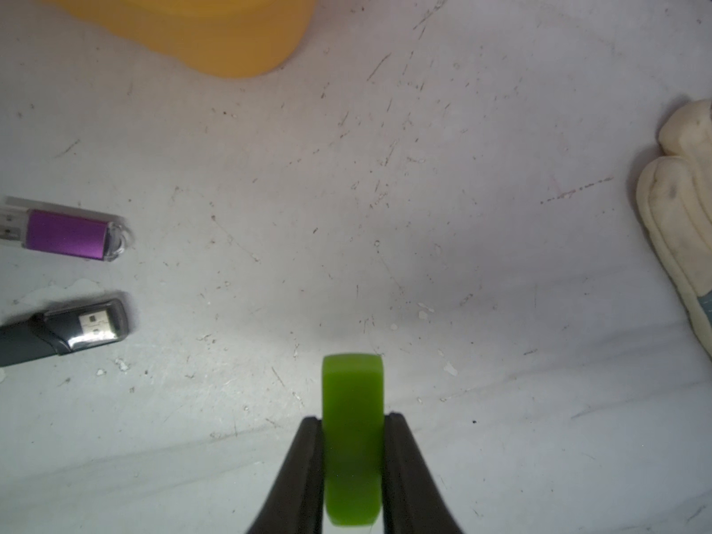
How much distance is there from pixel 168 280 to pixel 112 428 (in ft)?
0.247

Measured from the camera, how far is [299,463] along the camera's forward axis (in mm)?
73

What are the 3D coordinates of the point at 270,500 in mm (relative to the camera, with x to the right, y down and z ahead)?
(-18, 46, 64)

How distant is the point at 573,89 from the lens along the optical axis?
0.603 feet

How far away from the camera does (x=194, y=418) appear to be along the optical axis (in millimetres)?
156

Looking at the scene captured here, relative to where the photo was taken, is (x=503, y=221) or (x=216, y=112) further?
(x=503, y=221)

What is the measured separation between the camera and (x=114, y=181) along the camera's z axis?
0.141 metres

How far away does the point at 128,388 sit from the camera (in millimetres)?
149

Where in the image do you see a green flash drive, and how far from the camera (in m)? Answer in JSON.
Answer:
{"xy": [352, 444], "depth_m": 0.084}

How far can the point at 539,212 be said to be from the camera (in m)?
0.186

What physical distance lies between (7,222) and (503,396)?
0.892ft

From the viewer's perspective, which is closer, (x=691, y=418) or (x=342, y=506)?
(x=342, y=506)

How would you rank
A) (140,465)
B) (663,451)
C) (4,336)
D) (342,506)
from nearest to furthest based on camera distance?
(342,506), (4,336), (140,465), (663,451)

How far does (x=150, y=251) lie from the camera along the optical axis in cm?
14.6

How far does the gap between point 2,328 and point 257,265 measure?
0.114m

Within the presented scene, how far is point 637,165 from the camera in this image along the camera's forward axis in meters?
0.197

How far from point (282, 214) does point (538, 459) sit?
0.218m

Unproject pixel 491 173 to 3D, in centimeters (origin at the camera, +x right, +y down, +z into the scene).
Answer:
(8.0, -5.1, 17.8)
